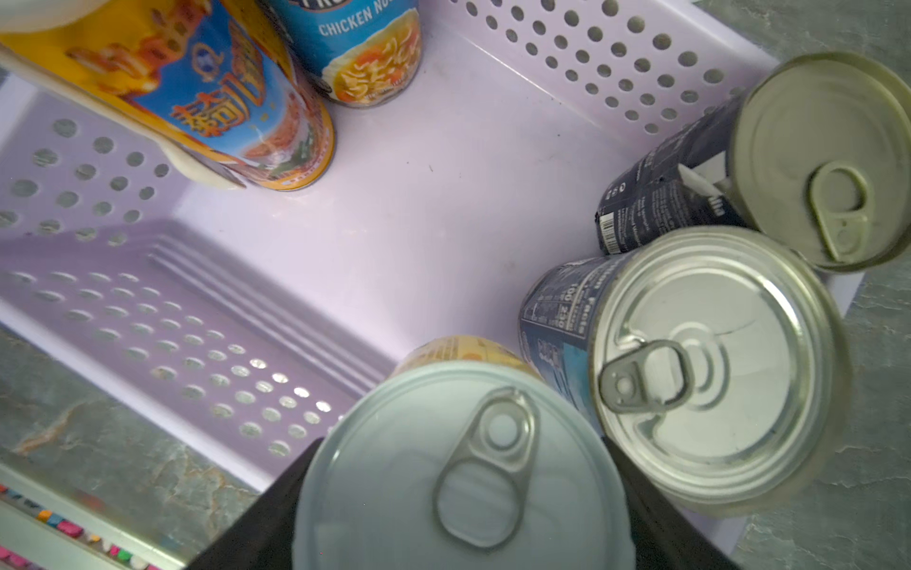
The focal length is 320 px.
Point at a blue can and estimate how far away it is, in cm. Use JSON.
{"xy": [356, 40], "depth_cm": 15.5}
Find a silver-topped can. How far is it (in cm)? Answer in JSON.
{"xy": [684, 337], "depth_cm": 10.5}
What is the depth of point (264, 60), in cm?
13.2
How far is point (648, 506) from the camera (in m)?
0.067
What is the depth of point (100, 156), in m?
0.156
